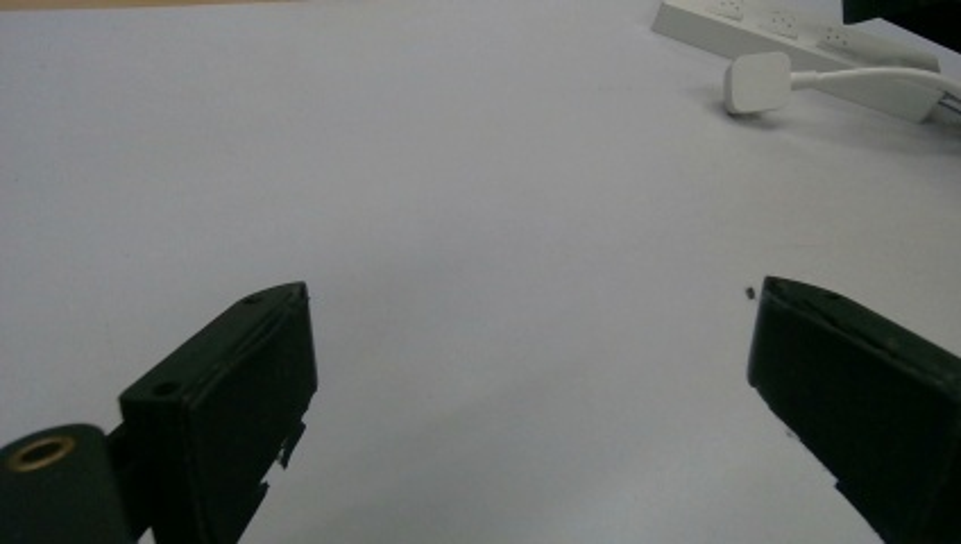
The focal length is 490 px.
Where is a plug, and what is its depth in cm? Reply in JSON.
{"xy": [758, 73], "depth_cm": 31.8}
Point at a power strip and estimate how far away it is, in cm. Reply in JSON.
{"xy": [733, 28], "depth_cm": 38.6}
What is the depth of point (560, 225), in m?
0.234
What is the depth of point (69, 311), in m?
0.171
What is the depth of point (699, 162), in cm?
28.8
